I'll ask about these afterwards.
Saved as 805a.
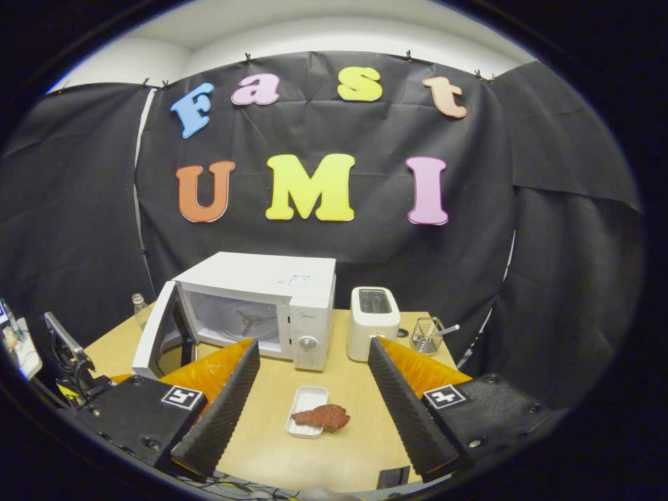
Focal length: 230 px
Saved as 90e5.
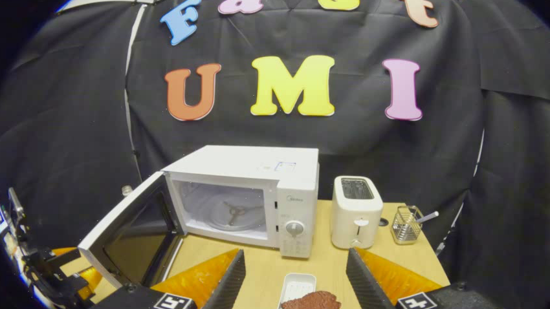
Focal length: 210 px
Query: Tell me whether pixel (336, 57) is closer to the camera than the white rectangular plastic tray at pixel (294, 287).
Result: no
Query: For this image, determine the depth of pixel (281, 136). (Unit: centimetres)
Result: 90.9 cm
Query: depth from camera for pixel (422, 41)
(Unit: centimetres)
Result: 61.4 cm
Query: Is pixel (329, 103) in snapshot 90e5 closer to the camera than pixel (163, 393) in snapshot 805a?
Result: no
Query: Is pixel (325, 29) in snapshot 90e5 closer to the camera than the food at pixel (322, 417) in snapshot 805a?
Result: no
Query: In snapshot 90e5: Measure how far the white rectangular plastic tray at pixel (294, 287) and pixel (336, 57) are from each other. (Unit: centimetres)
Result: 94.2 cm
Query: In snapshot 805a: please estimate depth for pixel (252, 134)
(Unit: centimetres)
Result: 81.5 cm
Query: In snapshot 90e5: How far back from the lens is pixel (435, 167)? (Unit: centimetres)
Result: 72.9 cm
